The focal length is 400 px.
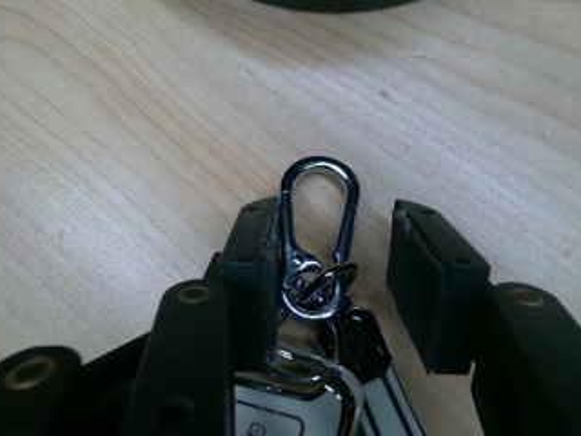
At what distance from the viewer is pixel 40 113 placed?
0.121m

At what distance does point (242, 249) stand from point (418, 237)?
1.41 inches

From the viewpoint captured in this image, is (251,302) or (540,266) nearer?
(251,302)

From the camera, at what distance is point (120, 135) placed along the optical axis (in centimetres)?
11.9

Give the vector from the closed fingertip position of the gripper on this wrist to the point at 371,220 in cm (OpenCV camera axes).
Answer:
(1.1, -0.6, 0.0)

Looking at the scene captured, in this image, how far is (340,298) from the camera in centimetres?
8.9

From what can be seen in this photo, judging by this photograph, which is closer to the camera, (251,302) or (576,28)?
(251,302)

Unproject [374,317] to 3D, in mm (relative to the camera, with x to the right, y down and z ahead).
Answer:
(20, 24, 94)

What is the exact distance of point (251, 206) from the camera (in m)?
0.092

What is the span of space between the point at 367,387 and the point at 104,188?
0.298 ft

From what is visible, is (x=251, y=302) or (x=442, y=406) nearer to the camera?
(x=251, y=302)

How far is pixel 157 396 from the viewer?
49 mm

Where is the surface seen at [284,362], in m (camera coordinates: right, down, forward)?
(-0.001, 0.031, 0.085)

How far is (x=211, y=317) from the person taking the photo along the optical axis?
6.3 centimetres

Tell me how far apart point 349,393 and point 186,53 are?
10.4cm

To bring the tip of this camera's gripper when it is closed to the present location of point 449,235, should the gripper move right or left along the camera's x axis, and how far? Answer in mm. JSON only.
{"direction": "right", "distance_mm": 20}

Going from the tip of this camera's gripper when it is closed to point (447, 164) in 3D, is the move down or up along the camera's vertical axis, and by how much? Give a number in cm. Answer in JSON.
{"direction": "up", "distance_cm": 2.2}

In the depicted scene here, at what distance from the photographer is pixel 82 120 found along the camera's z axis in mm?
120

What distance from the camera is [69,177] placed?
11.8 cm

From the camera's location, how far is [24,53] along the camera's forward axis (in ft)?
0.404

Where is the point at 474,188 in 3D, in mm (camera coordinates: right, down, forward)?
(53, -9, 111)

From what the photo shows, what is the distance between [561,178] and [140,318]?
0.416 feet

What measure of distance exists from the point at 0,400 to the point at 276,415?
0.046 m

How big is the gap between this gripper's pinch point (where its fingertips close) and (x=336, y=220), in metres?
0.006

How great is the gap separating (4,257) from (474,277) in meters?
0.126
